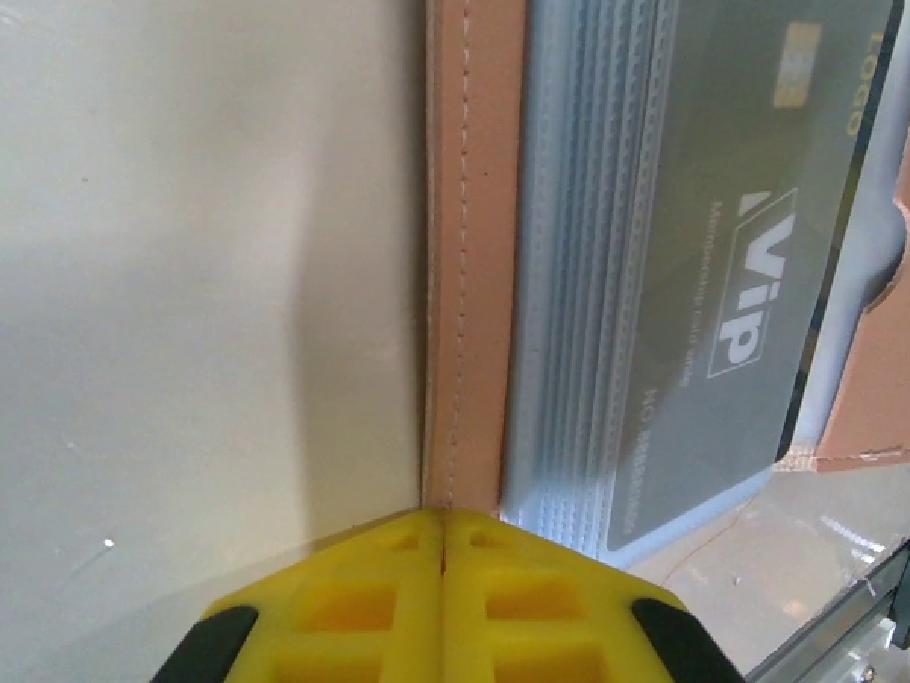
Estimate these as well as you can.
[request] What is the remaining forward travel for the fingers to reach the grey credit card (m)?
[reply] 0.020 m
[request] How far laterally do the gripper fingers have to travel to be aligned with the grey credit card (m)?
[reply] 0.045 m to the right
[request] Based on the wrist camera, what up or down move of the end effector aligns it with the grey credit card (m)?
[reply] 0.068 m up
